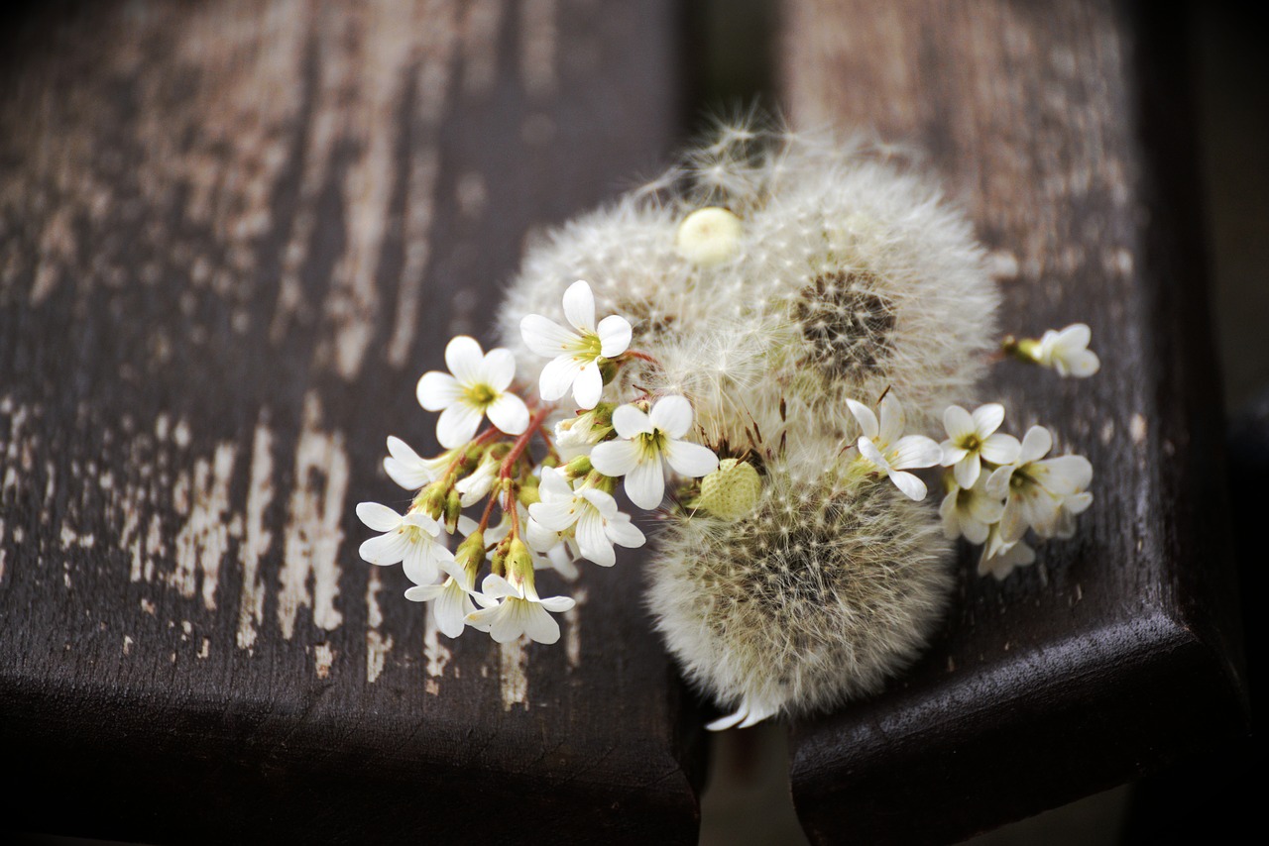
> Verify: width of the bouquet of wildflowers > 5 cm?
yes
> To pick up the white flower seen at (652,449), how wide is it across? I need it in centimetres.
1.4 cm
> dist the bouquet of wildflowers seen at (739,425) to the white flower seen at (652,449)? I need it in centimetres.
1.9 cm
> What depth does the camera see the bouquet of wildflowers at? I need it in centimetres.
20.0 cm
